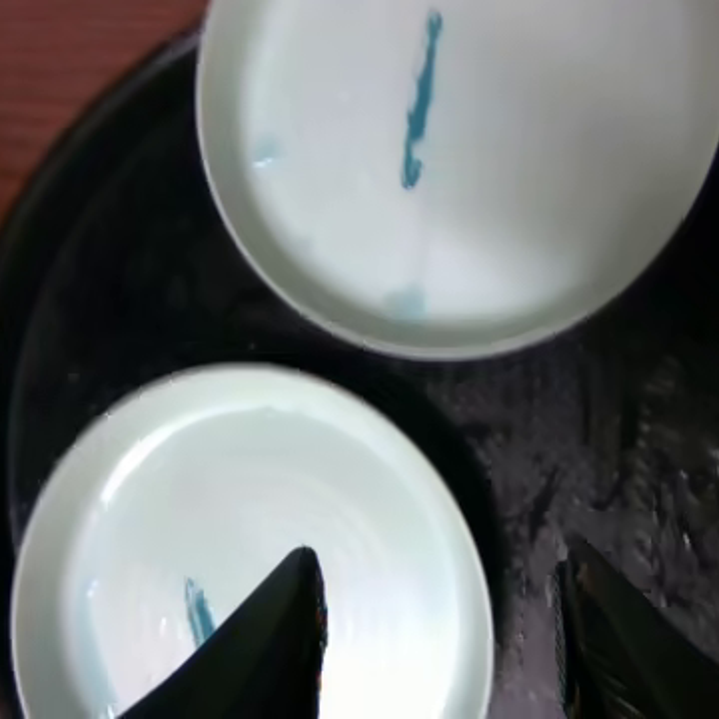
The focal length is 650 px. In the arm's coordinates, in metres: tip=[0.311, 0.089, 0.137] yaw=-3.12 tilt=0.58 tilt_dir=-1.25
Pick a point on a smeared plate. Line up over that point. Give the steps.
Smeared plate: at (238, 466)
Going straight down, the gripper lands at: (497, 503)
Error right in the picture ≈ -0.100 m
Error up in the picture ≈ 0.012 m
Picture right, in the arm's axes = (cos(yaw), sin(yaw)) = (cos(-3.12), sin(-3.12)) = (-1.000, -0.022)
Picture up, in the arm's axes = (-sin(yaw), cos(yaw)) = (0.022, -1.000)
Move = error right * picture right + error up * picture up = -0.100 * (-1.000, -0.022) + 0.012 * (0.022, -1.000) = (0.100, -0.010) m
Goal = tip + move = (0.311, 0.089) + (0.100, -0.010) = (0.411, 0.079) m
Distance to move = sqrt(0.100^2 + (-0.010)^2) = 0.100 m
Lined up before the move (within 0.02 m)? 0.100 >= 0.02, so no
